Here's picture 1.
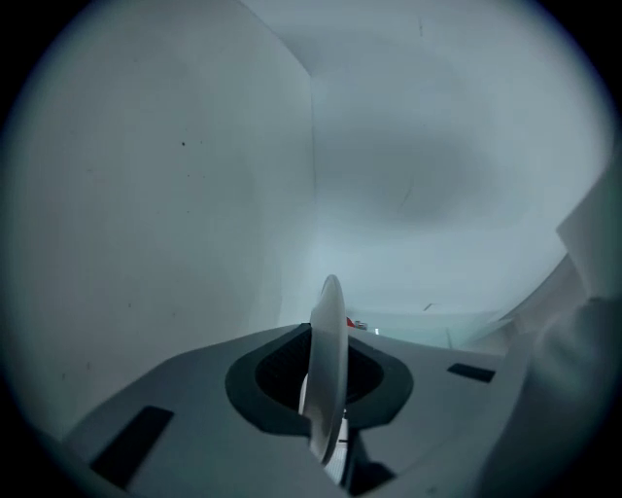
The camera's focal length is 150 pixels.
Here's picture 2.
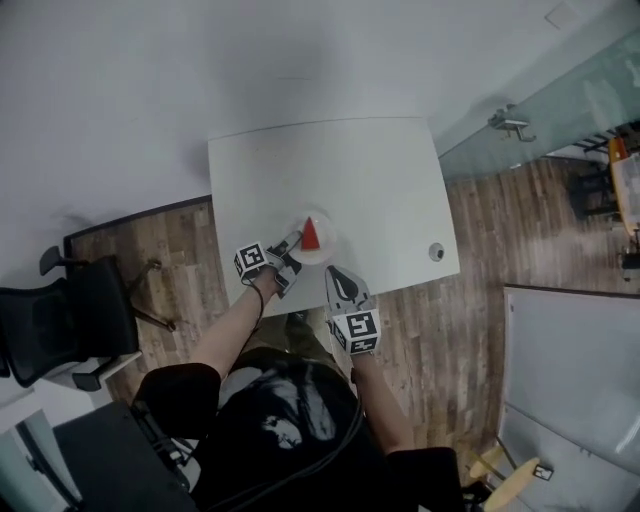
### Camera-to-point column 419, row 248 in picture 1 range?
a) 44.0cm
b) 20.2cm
a

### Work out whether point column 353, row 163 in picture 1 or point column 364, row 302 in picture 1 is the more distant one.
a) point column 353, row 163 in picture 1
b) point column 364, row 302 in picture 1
b

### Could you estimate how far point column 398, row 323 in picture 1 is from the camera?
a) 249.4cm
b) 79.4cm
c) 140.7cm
b

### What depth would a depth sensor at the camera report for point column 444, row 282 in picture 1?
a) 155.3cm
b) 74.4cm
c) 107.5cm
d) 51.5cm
d

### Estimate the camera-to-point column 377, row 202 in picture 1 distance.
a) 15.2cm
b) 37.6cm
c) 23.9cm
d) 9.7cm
b

